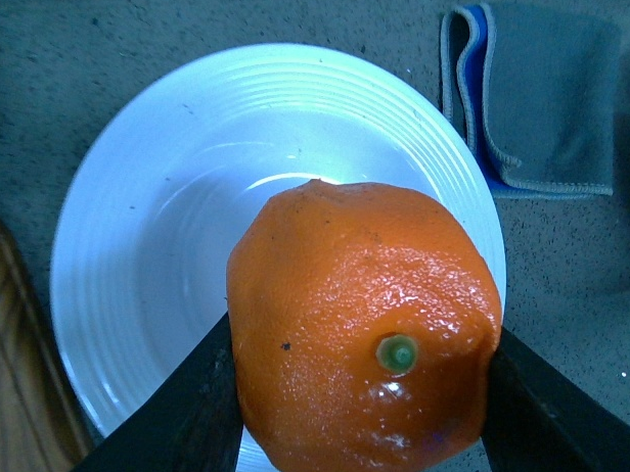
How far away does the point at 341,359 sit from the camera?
7.5 cm

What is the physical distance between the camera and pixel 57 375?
0.164 m

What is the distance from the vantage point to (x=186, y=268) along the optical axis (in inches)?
7.20

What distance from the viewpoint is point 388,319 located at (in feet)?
0.252

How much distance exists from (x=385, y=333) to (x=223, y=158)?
0.137 metres

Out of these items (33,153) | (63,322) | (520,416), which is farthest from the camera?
(33,153)

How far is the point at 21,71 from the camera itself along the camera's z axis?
0.184 metres

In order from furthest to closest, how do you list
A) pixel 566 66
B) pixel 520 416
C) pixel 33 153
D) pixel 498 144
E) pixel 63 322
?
pixel 566 66 → pixel 498 144 → pixel 33 153 → pixel 63 322 → pixel 520 416

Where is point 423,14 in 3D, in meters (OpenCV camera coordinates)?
(0.071, -0.144, 0.267)

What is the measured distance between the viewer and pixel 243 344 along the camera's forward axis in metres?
0.078

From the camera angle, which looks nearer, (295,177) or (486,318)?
(486,318)

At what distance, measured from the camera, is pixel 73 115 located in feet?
0.618

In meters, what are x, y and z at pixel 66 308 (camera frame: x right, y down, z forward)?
(-0.092, 0.027, 0.149)

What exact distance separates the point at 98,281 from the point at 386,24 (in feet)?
0.726

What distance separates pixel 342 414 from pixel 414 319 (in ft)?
0.075

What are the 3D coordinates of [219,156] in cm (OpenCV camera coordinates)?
(-4.4, -3.6, 18.8)

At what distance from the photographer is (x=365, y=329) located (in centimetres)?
7.6

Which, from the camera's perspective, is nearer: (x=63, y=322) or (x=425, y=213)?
(x=425, y=213)

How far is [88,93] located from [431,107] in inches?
6.67

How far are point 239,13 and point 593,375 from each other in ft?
1.081

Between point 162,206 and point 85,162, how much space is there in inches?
1.30

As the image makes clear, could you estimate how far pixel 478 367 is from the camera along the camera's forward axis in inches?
3.20
